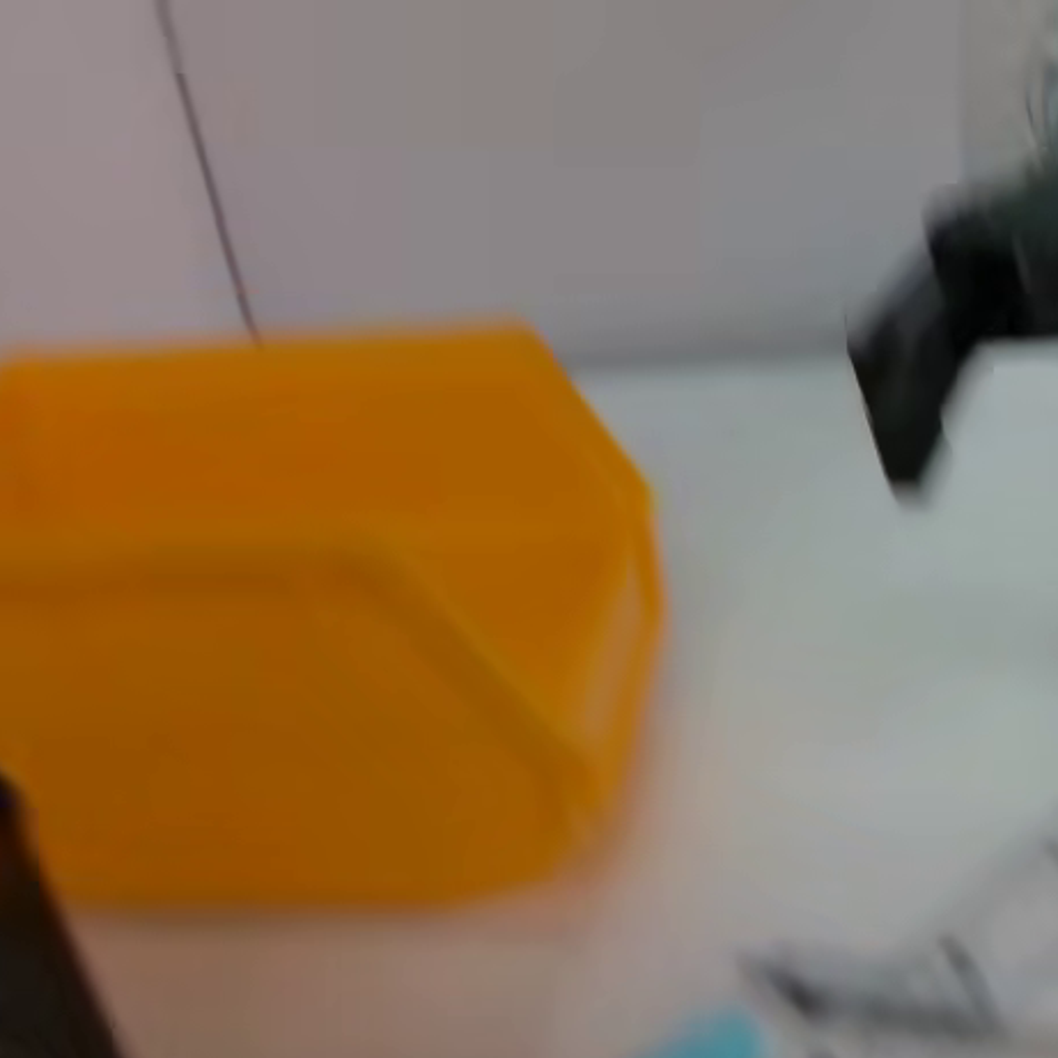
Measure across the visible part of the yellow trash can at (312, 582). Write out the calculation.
Real size ≈ 17.3 cm
Opposite edges: (308, 338), (318, 905)
Apparent size = sqrt((318 - 308)^2 + (905 - 338)^2) = 567 px
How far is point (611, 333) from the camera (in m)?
0.77
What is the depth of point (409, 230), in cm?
75.9
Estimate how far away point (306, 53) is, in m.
0.72
